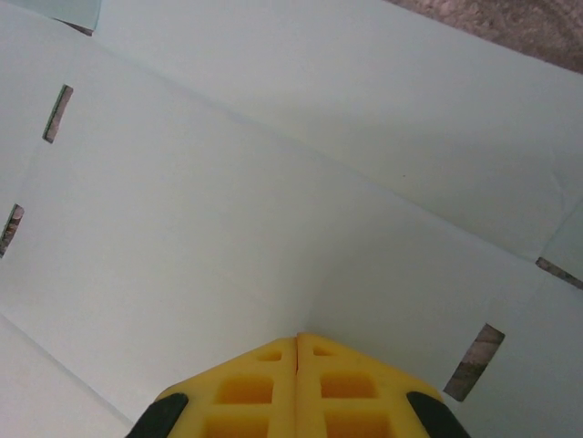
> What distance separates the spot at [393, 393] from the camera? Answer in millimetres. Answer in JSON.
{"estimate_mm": 63}
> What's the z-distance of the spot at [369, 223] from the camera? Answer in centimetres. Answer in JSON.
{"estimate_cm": 9.4}
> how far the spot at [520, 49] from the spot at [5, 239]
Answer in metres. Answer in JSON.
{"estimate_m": 0.171}
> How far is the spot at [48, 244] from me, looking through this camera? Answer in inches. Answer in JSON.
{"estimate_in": 4.8}
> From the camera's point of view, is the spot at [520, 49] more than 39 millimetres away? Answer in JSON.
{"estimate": true}
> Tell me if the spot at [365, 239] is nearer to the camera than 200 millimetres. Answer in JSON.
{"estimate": true}
